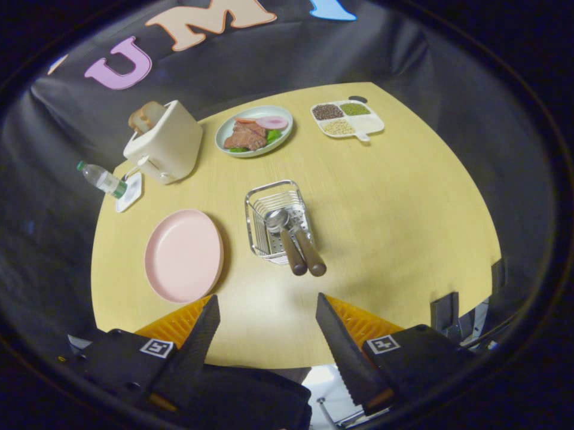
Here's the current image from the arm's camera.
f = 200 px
**In this picture, how far from the camera is the spot at pixel (278,206) (millimetres)?**
327

**Can you tell how much farther the camera is from the spot at pixel (253,109) than from the spot at pixel (322,134) (millimetres)?**
72

**Find the depth of the spot at pixel (226,153). Report lengths in millimetres.**
431

**Which one is farther, camera-wise: the spot at pixel (315,264) or the spot at pixel (418,229)?**
spot at pixel (418,229)

**Say the depth of the spot at pixel (279,352). Report lengths in millimetres.**
237

